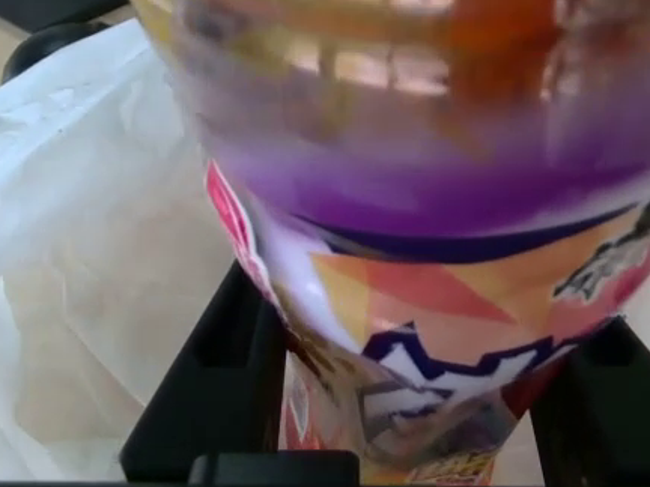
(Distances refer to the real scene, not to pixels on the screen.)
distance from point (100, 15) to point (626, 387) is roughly 16.0 inches
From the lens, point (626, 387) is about 2.8 inches away.
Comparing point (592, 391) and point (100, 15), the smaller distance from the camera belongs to point (592, 391).
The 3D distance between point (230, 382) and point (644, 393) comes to 2.5 inches.
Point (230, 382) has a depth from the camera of 3.1 inches.
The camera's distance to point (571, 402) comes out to 3.0 inches.
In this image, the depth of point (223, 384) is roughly 3.0 inches.
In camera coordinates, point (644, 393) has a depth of 2.7 inches.
